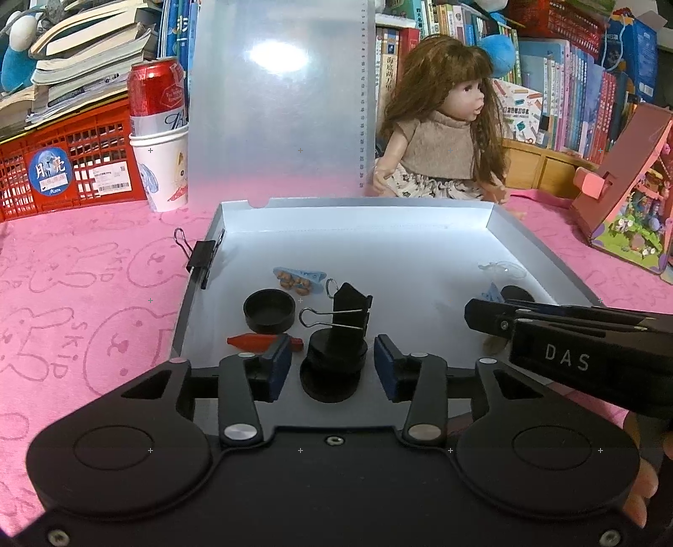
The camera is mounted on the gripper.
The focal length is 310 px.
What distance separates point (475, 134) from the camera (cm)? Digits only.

33.8

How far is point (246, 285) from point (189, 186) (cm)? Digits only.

17.7

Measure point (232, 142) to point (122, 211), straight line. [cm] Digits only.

17.0

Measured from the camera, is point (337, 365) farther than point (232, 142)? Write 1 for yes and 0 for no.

0

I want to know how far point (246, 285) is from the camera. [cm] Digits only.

22.5

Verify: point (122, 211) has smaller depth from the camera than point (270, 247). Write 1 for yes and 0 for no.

0

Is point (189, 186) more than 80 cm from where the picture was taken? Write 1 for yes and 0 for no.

0

